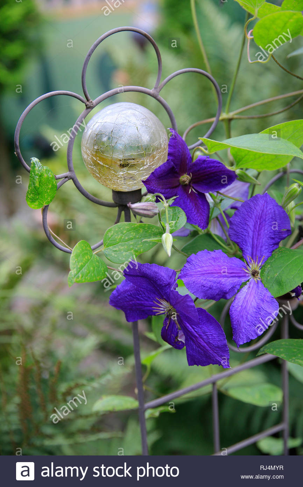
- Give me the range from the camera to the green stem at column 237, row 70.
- approximately 62.0 centimetres
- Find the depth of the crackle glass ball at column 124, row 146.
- approximately 52.7 centimetres
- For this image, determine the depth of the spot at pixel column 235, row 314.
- approximately 49.6 centimetres
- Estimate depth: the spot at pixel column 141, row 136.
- approximately 53.3 centimetres
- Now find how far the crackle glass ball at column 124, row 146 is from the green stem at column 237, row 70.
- approximately 18.9 centimetres
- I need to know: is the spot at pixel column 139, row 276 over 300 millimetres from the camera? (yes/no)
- yes
